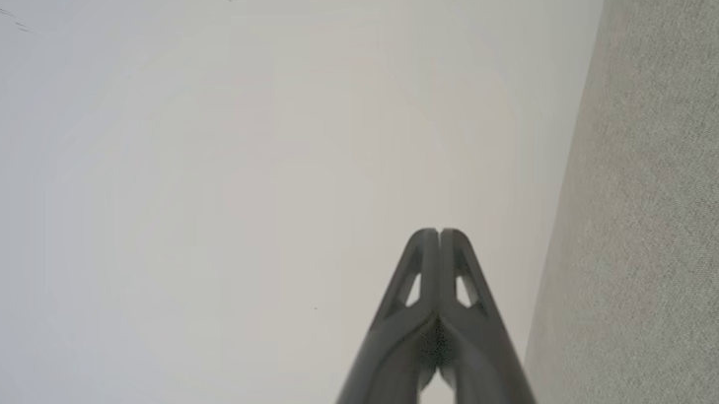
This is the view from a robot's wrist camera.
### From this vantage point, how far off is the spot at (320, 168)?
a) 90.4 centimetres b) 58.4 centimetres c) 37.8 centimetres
b

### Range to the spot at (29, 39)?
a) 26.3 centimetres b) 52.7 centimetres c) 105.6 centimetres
b

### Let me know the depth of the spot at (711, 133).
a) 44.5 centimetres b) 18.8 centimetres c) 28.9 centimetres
b

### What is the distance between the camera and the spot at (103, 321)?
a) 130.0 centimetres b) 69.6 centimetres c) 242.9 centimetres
b

